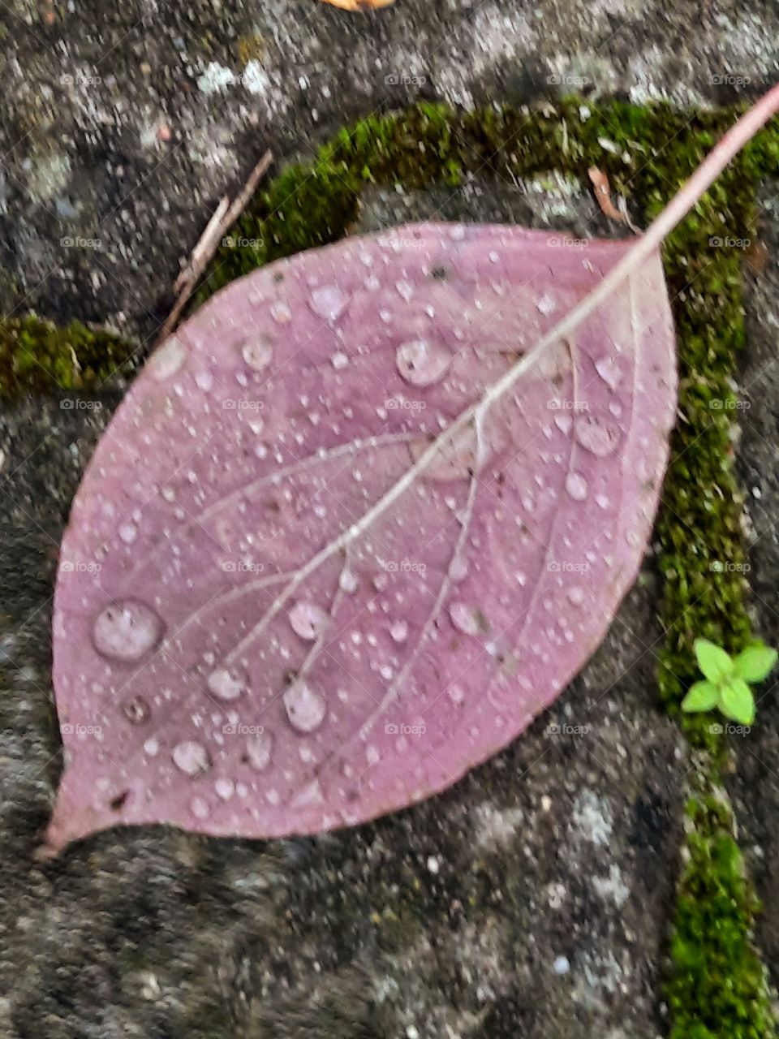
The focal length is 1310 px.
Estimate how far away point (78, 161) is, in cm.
12.8
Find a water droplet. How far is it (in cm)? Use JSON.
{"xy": [126, 631], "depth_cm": 11.7}
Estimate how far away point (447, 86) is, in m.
0.130
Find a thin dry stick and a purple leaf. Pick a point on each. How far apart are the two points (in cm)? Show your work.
Thin dry stick: pixel (211, 243), depth ~ 12.7 cm
Purple leaf: pixel (353, 530), depth ~ 11.8 cm
Offset in the image plane ~ 3.1 cm
Depth offset = 12.7 - 11.8 = 0.9 cm
Straight-line distance = sqrt(offset in the image plane**2 + depth offset**2) = sqrt(3.1**2 + 0.9**2) = 3.2 cm
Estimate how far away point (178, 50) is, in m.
0.129
